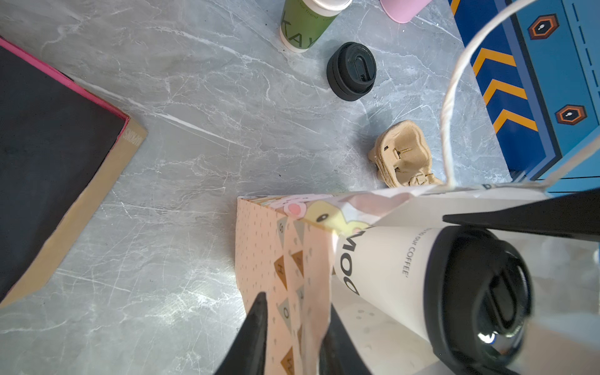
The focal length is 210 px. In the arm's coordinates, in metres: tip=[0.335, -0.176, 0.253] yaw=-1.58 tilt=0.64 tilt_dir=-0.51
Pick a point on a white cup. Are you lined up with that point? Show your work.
White cup: pixel (389, 269)
Where the gripper would land if lowered straight down: (293, 303)
Gap right in the picture ~ 0.088 m
Gap up in the picture ~ -0.004 m
Picture right, in the arm's axes = (cos(yaw), sin(yaw)) = (cos(-1.58), sin(-1.58)) = (-0.009, -1.000)
Picture up, in the arm's axes = (-sin(yaw), cos(yaw)) = (1.000, -0.009)
Move = gap right * picture right + gap up * picture up = 0.088 * (-0.009, -1.000) + (-0.004) * (1.000, -0.009) = (-0.005, -0.088) m
Goal = tip + move = (0.335, -0.176) + (-0.005, -0.088) = (0.330, -0.264) m
Distance to move = sqrt((-0.005)**2 + (-0.088)**2) = 0.088 m
Lined up (within 0.02 m)? 0.088 >= 0.02, so no
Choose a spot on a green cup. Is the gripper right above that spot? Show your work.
Green cup: pixel (304, 25)
Where the gripper would land if lowered straight down: (293, 303)
Gap right in the picture ~ 0.078 m
Gap up in the picture ~ 0.283 m
Picture right, in the arm's axes = (cos(yaw), sin(yaw)) = (cos(-1.58), sin(-1.58)) = (-0.009, -1.000)
Picture up, in the arm's axes = (-sin(yaw), cos(yaw)) = (1.000, -0.009)
Move = gap right * picture right + gap up * picture up = 0.078 * (-0.009, -1.000) + 0.283 * (1.000, -0.009) = (0.282, -0.081) m
Goal = tip + move = (0.335, -0.176) + (0.282, -0.081) = (0.617, -0.257) m
Distance to move = sqrt(0.282**2 + (-0.081)**2) = 0.293 m
Lined up (within 0.02 m)? 0.293 >= 0.02, so no
